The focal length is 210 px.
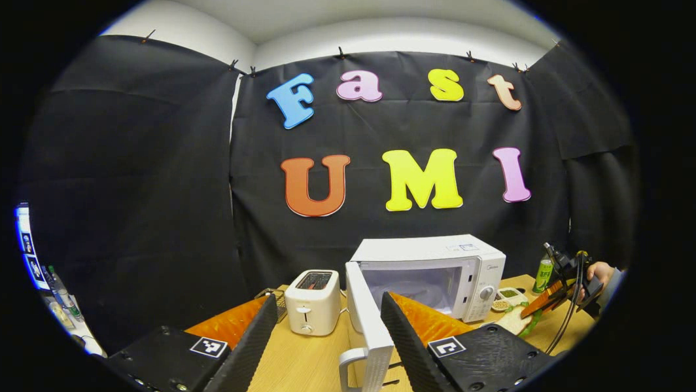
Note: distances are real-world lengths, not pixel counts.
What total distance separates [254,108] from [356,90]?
0.52 m

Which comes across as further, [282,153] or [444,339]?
[282,153]

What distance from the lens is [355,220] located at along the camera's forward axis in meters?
0.85

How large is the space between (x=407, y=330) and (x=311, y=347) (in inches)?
17.92

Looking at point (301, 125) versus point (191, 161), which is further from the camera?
point (301, 125)

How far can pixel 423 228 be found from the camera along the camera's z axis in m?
0.82

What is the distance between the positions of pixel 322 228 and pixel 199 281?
0.59 metres

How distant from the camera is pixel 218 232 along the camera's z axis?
0.74 meters

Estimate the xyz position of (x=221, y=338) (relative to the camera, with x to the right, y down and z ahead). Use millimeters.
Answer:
(-62, 80, 66)

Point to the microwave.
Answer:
(435,272)

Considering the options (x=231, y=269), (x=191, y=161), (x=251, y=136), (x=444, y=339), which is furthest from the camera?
(x=251, y=136)

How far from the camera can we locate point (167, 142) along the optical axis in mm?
572

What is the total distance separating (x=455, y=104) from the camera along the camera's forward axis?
82.9 cm

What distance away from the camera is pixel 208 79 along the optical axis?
2.329 ft

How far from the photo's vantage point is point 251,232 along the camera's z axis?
858 mm

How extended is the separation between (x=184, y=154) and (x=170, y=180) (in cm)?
13.7

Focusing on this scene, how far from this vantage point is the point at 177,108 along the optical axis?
0.59m

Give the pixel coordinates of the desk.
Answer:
(311, 374)

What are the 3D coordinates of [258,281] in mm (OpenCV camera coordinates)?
(-424, 457, 851)
